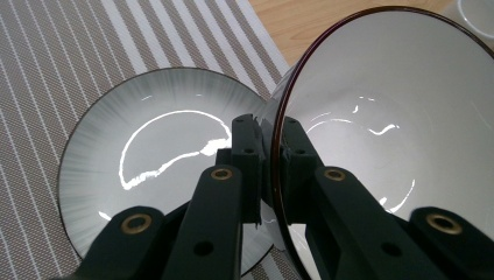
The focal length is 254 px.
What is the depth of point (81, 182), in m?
0.191
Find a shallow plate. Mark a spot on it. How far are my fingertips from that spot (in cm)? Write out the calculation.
Where the fingertips would meet: at (268, 144), depth ≈ 11.2 cm
Shallow plate: at (151, 158), depth ≈ 21.8 cm
Forward = object depth − fingertip depth = 21.8 − 11.2 = 10.6 cm
Right of the fingertips ≈ -9.3 cm
Down from the fingertips ≈ 1.4 cm
Straight-line distance = √(forward² + right² + down²) = √(10.6² + (-9.3)² + 1.4²) = 14.2 cm
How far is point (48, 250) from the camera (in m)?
0.191
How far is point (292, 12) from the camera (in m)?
0.302
